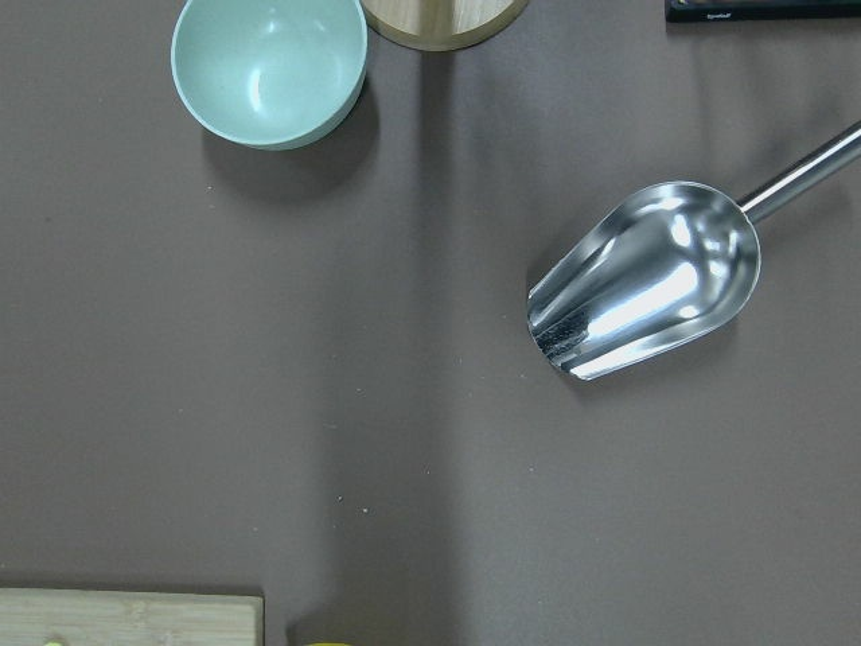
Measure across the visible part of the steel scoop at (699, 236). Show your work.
Actual size ~ 9.1 cm
Endpoints: (676, 182), (733, 316)
Size in pixels = sqrt((733 - 676)**2 + (316 - 182)**2) = 146 px
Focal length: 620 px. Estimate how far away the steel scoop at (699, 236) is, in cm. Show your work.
Depth = focal length * actual size / size in pixels = 620 * 9.1 / 146 = 38.6 cm
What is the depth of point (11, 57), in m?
0.50
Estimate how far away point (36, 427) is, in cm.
46.5
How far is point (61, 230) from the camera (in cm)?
47.8
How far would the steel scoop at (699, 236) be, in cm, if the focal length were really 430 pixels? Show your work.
Depth = focal length * actual size / size in pixels = 430 * 9.1 / 146 = 26.8 cm
